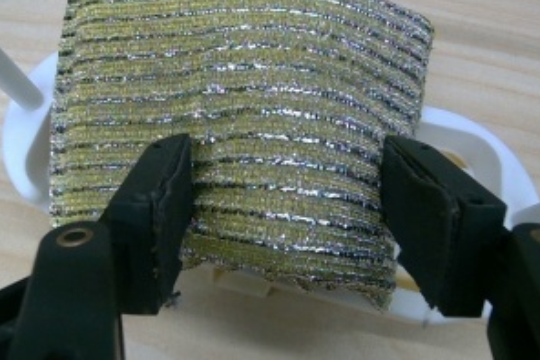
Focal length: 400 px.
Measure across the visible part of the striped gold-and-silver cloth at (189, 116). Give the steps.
Actual span ≈ 8.4 cm
Opposite edges: (55, 95), (381, 147)
Span in pixels = sqrt((381 - 55)^2 + (147 - 95)^2) = 330 px
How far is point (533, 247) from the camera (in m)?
0.062
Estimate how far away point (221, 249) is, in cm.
8.7
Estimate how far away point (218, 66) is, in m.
0.094
